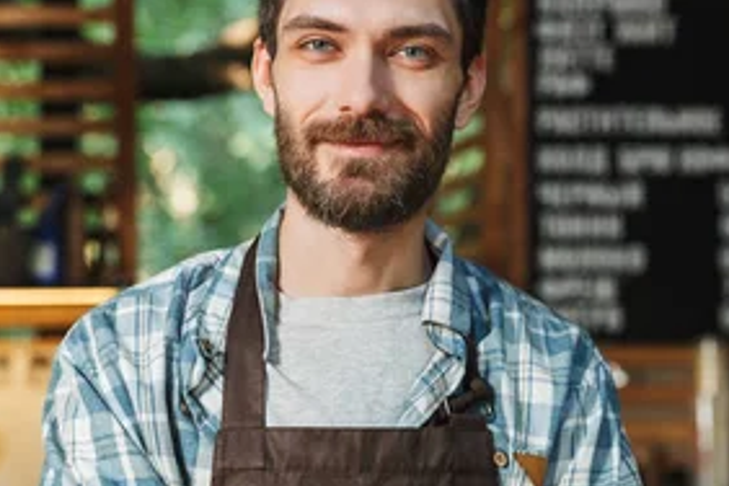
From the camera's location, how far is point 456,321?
2.08 metres

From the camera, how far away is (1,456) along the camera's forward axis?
19.0 ft

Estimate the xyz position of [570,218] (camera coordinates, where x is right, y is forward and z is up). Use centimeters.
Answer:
(56, 581, 7)

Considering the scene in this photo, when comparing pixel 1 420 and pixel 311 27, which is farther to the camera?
pixel 1 420

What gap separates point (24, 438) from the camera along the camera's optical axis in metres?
5.81

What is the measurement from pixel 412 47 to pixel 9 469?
13.1ft

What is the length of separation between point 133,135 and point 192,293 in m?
3.90

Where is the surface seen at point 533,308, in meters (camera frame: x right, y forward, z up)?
(0.18, 2.21, -0.07)

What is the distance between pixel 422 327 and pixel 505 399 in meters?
0.11

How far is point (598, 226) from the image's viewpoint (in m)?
5.81

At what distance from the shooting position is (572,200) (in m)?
5.81

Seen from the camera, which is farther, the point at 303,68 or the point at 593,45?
the point at 593,45

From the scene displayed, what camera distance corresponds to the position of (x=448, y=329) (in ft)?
6.83

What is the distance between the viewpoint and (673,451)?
6069mm

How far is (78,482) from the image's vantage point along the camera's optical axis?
78.9 inches

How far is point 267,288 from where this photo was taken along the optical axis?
6.88 feet

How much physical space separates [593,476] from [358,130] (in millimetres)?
433

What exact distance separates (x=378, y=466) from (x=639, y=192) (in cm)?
387

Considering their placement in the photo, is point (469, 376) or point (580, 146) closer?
point (469, 376)

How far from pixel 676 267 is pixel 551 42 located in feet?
2.30

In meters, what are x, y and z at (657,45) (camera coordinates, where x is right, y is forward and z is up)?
(0.80, 5.83, 0.54)
